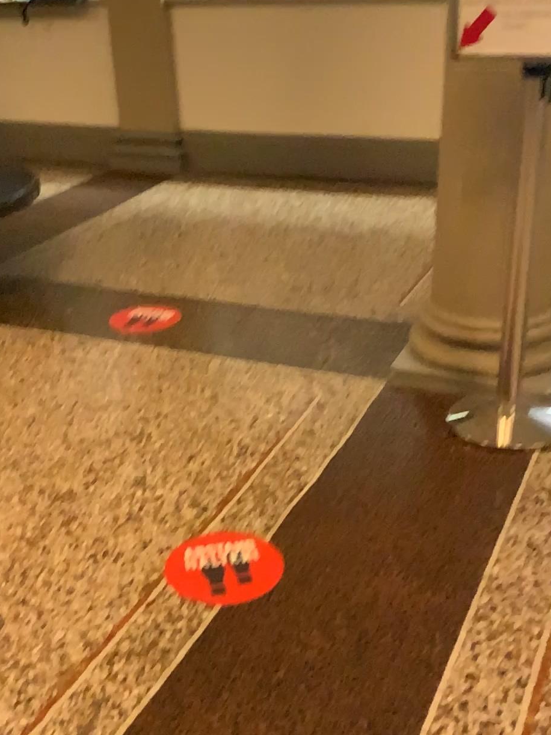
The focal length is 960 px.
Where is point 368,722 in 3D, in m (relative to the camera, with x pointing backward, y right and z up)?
(-1.88, 0.19, -0.71)

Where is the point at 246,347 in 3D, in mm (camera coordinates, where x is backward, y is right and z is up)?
(-3620, -111, 72)

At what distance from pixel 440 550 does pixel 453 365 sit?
88 cm

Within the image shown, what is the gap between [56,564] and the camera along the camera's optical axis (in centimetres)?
240

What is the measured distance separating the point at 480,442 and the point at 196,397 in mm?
961

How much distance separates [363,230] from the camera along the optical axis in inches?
194

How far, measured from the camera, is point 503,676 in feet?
6.51

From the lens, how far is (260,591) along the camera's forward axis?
89.9 inches

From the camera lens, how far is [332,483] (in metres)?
2.72

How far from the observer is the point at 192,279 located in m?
4.37

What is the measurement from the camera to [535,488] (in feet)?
8.73

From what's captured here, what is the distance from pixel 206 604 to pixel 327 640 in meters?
0.31

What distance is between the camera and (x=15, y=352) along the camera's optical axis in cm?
367

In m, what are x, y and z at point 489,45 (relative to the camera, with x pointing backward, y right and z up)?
(-2.49, 0.54, 0.80)

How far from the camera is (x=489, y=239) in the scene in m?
3.02
